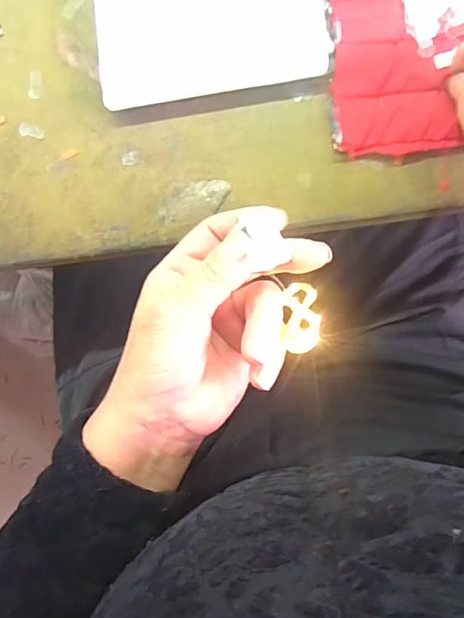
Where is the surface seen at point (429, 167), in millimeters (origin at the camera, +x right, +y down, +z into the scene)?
(109, -79, 274)

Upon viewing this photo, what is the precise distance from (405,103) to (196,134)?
0.383 ft

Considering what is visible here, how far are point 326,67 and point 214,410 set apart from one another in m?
0.20

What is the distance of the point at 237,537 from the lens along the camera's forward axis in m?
0.17

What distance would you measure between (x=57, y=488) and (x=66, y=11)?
0.948ft

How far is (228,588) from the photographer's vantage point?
0.15 meters

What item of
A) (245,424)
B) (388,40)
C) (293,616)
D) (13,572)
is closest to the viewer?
(293,616)

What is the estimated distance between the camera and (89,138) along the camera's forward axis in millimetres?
286

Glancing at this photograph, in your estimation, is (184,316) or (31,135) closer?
(184,316)

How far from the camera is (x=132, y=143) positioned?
28.4 centimetres

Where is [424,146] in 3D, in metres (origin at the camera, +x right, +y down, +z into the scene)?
(0.104, -0.089, 0.270)

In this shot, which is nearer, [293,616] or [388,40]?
[293,616]

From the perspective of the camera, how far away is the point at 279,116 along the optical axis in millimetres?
279

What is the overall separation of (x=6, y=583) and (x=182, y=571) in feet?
0.47

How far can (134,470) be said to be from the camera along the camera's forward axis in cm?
24.2

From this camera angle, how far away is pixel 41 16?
29.0 cm

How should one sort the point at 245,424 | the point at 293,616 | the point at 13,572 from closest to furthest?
the point at 293,616, the point at 13,572, the point at 245,424

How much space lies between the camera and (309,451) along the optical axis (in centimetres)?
32.6

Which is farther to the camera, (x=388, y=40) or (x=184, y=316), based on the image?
(x=388, y=40)

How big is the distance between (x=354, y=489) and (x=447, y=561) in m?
0.04

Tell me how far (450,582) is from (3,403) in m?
1.11

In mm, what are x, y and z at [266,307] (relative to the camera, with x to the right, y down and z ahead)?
(16, -1, 242)

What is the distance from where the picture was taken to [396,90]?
271 millimetres
